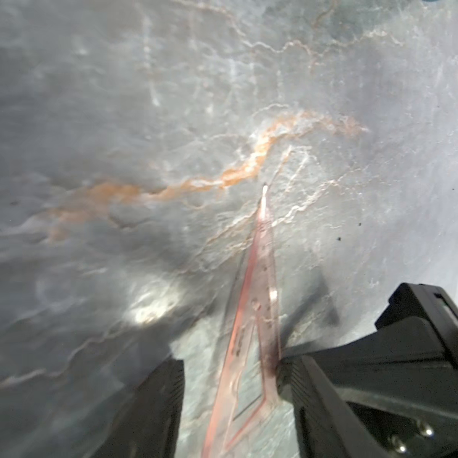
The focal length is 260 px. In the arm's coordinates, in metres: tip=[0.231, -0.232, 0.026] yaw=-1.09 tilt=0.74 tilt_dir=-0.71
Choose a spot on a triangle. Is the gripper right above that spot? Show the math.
Triangle: at (252, 318)
Where the gripper would land: (207, 349)
Offset right in the picture ≈ 0.026 m
Offset up in the picture ≈ 0.004 m
Picture right, in the arm's axes = (cos(yaw), sin(yaw)) = (cos(-1.09), sin(-1.09)) = (0.462, -0.887)
Picture up, in the arm's axes = (-sin(yaw), cos(yaw)) = (0.887, 0.462)
Move = offset right · picture right + offset up · picture up = 0.026 · (0.462, -0.887) + 0.004 · (0.887, 0.462) = (0.016, -0.021) m
Goal = tip + move = (0.231, -0.232) + (0.016, -0.021) = (0.247, -0.253) m
Distance to move = √(0.016² + (-0.021)²) = 0.026 m
Lined up (within 0.02 m)? 0.026 ≥ 0.02, so no
